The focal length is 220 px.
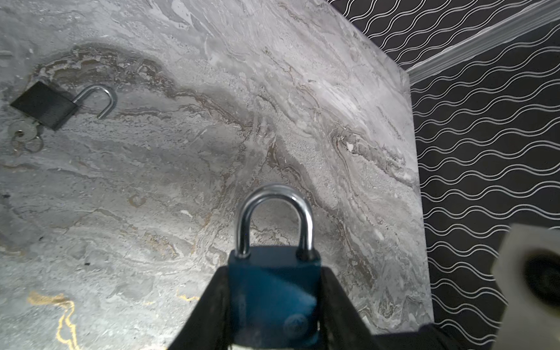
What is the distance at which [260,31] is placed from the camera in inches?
13.60

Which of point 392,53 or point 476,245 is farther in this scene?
point 392,53

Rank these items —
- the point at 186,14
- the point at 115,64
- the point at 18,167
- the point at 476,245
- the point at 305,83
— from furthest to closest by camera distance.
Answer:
the point at 476,245 > the point at 305,83 > the point at 186,14 > the point at 115,64 > the point at 18,167

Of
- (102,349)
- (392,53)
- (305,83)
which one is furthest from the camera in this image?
(392,53)

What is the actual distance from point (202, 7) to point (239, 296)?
1.140ft

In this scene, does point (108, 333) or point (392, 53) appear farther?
point (392, 53)

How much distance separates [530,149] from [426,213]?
0.813 ft

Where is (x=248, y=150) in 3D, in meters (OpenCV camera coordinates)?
(-0.044, -0.033, 0.306)

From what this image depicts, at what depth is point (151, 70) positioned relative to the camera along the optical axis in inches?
9.56

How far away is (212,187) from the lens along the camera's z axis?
0.884 feet

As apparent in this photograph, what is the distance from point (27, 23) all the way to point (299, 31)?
370mm

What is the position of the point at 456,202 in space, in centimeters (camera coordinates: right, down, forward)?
(45.0, 6.4, 56.8)

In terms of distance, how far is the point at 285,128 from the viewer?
0.349 m

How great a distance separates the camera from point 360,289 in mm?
402

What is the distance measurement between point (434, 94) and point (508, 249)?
2.339 ft

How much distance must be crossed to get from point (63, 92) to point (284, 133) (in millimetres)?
262

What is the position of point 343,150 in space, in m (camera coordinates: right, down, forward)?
(0.126, -0.048, 0.430)

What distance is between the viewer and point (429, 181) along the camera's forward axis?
62.8 cm

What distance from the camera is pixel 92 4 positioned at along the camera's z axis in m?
0.215

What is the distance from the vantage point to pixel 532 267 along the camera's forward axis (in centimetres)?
9.9

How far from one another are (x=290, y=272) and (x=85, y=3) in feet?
1.046

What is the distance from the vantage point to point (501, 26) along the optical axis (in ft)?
1.733

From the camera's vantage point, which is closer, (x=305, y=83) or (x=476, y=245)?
(x=305, y=83)
